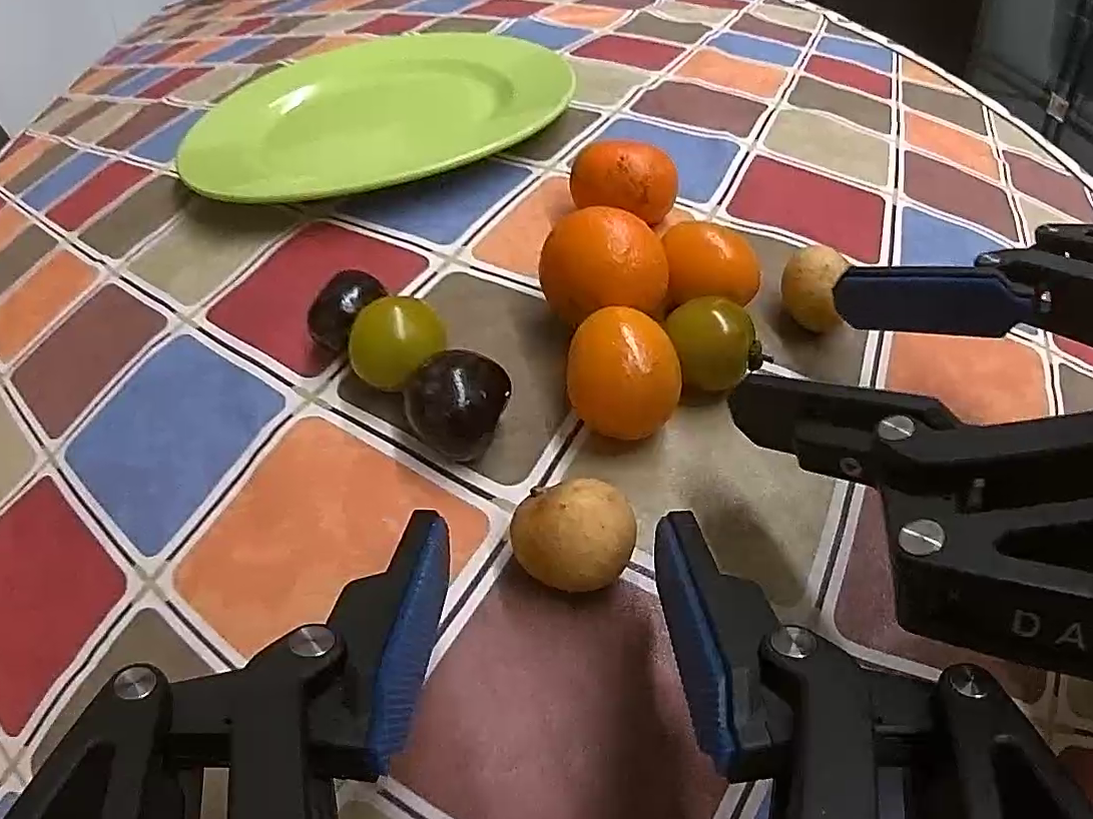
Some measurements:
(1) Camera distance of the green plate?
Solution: 12.5 inches.
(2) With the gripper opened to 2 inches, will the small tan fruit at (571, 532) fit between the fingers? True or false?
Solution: true
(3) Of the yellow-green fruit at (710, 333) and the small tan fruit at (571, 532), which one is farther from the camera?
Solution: The yellow-green fruit is further.
